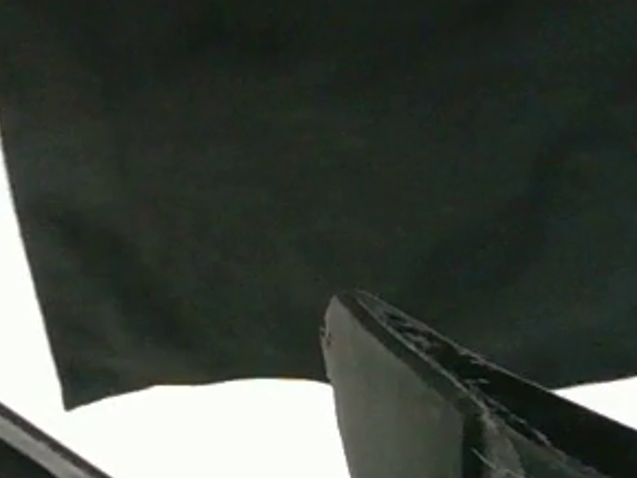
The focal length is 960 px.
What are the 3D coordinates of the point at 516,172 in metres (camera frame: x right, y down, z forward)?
(0.037, -0.013, 0.200)

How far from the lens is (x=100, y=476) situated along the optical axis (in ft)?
0.845

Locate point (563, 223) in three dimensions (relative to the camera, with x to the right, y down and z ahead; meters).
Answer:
(0.048, -0.004, 0.210)

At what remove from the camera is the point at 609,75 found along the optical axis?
18.7 centimetres

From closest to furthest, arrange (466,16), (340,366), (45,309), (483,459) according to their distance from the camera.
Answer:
(483,459) < (340,366) < (466,16) < (45,309)

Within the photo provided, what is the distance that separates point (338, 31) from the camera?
17.3 centimetres

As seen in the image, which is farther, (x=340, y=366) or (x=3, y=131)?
(x=3, y=131)

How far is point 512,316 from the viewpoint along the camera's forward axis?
0.741ft

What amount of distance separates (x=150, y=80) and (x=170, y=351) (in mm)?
75

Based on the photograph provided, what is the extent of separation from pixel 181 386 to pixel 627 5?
0.416 feet

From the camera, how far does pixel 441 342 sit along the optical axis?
122mm

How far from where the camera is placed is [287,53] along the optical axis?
0.175 meters

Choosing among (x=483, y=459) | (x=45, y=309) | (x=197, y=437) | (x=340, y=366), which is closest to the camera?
(x=483, y=459)

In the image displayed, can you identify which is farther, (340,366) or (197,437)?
(197,437)

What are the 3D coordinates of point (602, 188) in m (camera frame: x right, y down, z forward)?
(0.054, -0.010, 0.205)

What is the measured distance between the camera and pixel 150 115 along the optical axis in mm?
180

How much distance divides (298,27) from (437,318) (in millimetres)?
81

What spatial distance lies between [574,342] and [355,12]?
3.98 inches

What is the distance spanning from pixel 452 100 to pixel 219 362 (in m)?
0.084

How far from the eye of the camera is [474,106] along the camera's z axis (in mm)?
188

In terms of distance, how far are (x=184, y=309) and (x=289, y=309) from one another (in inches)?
0.92

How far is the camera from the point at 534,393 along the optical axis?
10.7 centimetres
